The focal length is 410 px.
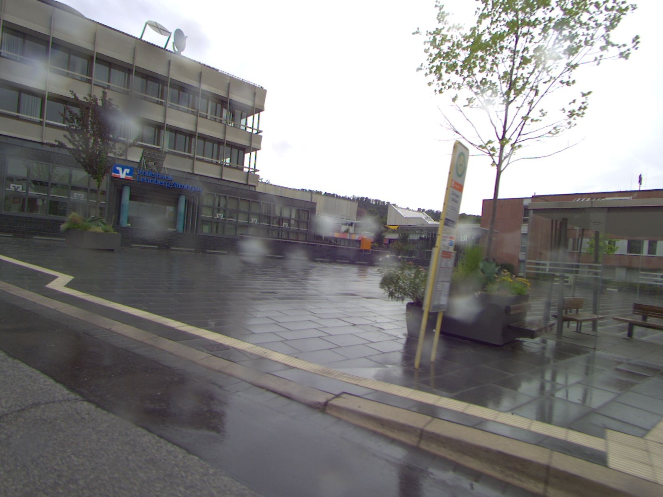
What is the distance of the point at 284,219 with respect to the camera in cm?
3596

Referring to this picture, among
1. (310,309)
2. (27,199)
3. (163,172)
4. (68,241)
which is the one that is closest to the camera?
(310,309)

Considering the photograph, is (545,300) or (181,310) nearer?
(181,310)

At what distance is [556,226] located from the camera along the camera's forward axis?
354 inches

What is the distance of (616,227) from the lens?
838 cm

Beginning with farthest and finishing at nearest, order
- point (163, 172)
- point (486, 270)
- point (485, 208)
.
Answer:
1. point (485, 208)
2. point (163, 172)
3. point (486, 270)

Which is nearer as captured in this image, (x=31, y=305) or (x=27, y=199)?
(x=31, y=305)

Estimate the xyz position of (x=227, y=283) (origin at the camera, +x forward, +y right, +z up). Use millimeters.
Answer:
(12102, -3040, -1001)

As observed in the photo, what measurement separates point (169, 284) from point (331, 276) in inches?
342

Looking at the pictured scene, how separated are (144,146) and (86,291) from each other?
3233cm

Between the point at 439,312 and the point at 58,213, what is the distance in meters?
27.2

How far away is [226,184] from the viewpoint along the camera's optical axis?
36652mm

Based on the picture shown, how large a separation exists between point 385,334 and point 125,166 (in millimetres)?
30128

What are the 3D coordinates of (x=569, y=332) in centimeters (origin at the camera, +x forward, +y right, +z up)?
(957, 577, -196)

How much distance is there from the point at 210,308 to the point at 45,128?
27365 mm

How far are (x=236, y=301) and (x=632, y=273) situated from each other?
52802mm

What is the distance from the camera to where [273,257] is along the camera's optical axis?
2689 cm

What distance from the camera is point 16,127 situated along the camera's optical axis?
27.3 m

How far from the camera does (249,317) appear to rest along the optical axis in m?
7.81

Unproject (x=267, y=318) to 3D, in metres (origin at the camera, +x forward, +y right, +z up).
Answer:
(7.91, -1.22, -1.30)

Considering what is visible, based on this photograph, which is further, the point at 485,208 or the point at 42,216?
the point at 485,208

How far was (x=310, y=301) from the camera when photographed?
10.5 metres

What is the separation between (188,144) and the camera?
1403 inches
